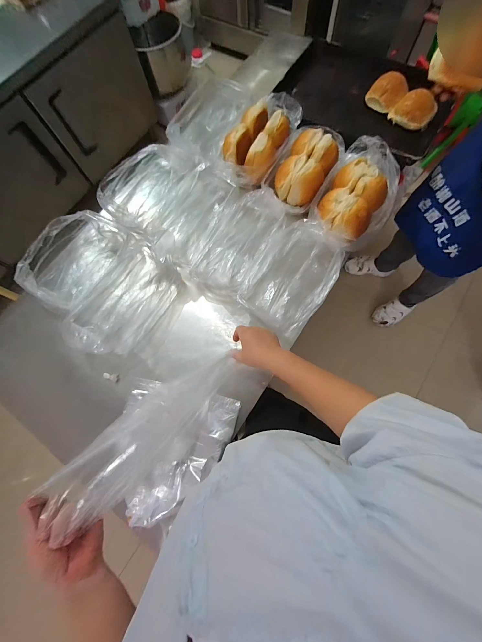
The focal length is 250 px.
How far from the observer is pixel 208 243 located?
796 millimetres

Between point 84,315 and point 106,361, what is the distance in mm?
154

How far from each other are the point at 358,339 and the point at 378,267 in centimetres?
43.3

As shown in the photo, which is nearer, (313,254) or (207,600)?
(207,600)

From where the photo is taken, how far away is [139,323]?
0.725m

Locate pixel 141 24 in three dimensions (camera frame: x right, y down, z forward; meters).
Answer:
(-0.630, -1.877, 1.614)

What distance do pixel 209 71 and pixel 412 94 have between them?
1505 mm

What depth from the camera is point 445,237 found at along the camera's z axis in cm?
86.4

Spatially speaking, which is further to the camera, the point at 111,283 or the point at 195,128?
the point at 195,128

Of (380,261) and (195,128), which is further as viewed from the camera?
(380,261)

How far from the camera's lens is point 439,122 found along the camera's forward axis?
35.04 inches

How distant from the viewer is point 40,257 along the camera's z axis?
2.556 ft

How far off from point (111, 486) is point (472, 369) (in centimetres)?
176.3

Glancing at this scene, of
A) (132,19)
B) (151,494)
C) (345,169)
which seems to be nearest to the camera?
(151,494)

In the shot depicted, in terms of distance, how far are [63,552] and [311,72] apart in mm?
1515

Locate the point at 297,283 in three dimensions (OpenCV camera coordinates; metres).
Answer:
(0.167, -0.110, 0.750)

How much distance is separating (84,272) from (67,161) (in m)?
1.238

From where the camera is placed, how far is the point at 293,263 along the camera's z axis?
78.0cm

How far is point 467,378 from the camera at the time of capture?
1.362m

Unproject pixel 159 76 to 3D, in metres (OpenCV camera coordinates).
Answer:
(-0.579, -1.747, 1.821)

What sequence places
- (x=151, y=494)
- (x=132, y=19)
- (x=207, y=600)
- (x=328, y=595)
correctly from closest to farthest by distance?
1. (x=328, y=595)
2. (x=207, y=600)
3. (x=151, y=494)
4. (x=132, y=19)

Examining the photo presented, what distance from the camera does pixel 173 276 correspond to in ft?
2.520

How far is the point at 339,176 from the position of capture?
0.769m
